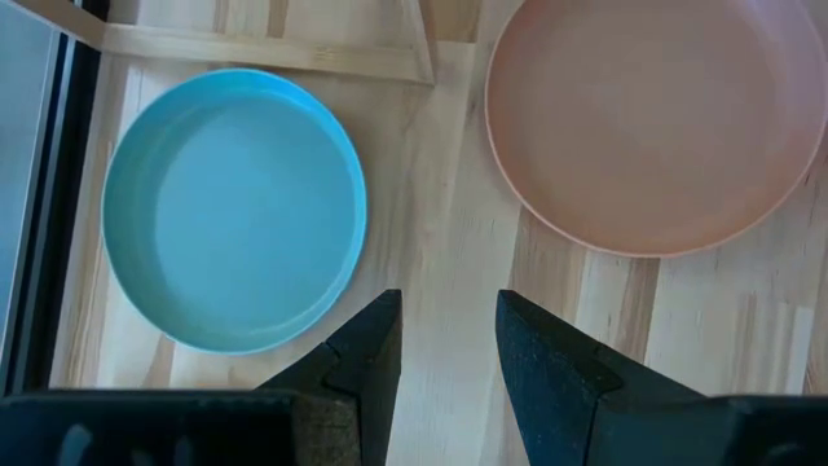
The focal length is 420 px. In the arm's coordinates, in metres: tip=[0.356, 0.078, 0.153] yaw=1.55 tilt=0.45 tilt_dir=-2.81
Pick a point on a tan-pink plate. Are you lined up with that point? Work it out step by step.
Tan-pink plate: pixel (656, 96)
Going straight down, the gripper lands at: (474, 283)
Gap right in the picture ≈ 0.113 m
Gap up in the picture ≈ 0.116 m
Picture right, in the arm's axes = (cos(yaw), sin(yaw)) = (cos(1.55), sin(1.55)) = (0.021, 1.000)
Picture up, in the arm's axes = (-sin(yaw), cos(yaw)) = (-1.000, 0.021)
Move = gap right × picture right + gap up × picture up = 0.113 × (0.021, 1.000) + 0.116 × (-1.000, 0.021) = (-0.114, 0.115) m
Target = tip + move = (0.356, 0.078) + (-0.114, 0.115) = (0.242, 0.193) m
Length of the move = √((-0.114)² + 0.115²) = 0.162 m
Lined up (within 0.02 m)? 0.162 ≥ 0.02, so no
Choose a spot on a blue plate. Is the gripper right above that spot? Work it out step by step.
Blue plate: pixel (234, 209)
Going straight down, the gripper lands at: (474, 283)
Gap right in the picture ≈ -0.165 m
Gap up in the picture ≈ 0.051 m
Picture right, in the arm's axes = (cos(yaw), sin(yaw)) = (cos(1.55), sin(1.55)) = (0.021, 1.000)
Picture up, in the arm's axes = (-sin(yaw), cos(yaw)) = (-1.000, 0.021)
Move = gap right × picture right + gap up × picture up = -0.165 × (0.021, 1.000) + 0.051 × (-1.000, 0.021) = (-0.054, -0.164) m
Target = tip + move = (0.356, 0.078) + (-0.054, -0.164) = (0.302, -0.086) m
Length of the move = √((-0.054)² + (-0.164)²) = 0.173 m
Lined up (within 0.02 m)? 0.173 ≥ 0.02, so no
